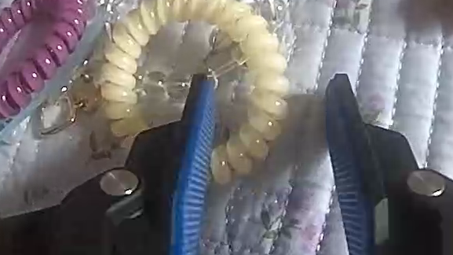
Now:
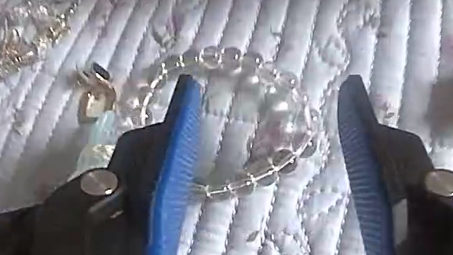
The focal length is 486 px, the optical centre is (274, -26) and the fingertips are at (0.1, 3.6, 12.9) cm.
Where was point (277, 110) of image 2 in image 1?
[242, 3]
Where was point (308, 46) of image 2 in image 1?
out of view
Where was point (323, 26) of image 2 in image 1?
out of view
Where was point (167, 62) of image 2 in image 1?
out of view
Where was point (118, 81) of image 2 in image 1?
out of view
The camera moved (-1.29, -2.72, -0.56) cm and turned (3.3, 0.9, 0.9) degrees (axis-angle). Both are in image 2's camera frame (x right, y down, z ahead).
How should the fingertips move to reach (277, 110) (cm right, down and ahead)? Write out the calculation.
Match in image 1: (242, 3)
Lens distortion: small
Without the rotation = (242, 3) rotated by (-3.3, -0.9, -0.9) degrees = (235, 32)
Parallax in y = 32 − 110 = -78 px
Pixels from centre = 32 − (-26) = 58 px
Depth = (focal length × move down − pixels from centre × move ahead) / parallax = (486 × (-2.72) − 58 × (-0.56)) / (-78) = (-1321.92 − (-32.48)) / (-78) = -1289.44 / (-78) = 16.5 cm
Right of the camera = (x − centre x) × depth / focal length = (277 − 274) × 16.5 / 486 = 0.1 cm
Down from the camera = (y − centre y) × depth / focal length = (110 − (-26)) × 16.5 / 486 = 4.6 cm
Offset = (right, down, depth) − fingertips = (0.1, 4.6, 16.5) − (0.1, 3.6, 12.9) = (0.0, 1.0, 3.6) cm
If I closed now, would that point be between the fingertips? no
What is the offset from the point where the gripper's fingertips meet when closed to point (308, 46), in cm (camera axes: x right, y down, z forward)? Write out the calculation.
Match in image 1: out of view, so can't triangulate
Depth ≈ 16.9 cm
Right of the camera = (x − centre x) × depth / focal length = (308 − 274) × 16.9 / 486 = 1.2 cm
Down from the camera = (y − centre y) × depth / focal length = (46 − (-26)) × 16.9 / 486 = 2.5 cm
Offset = (right, down, depth) − fingertips = (1.2, 2.5, 16.9) − (0.1, 3.6, 12.9) = (1.1, -1.1, 4.0) cm
If I closed now, would that point be between the fingertips? no
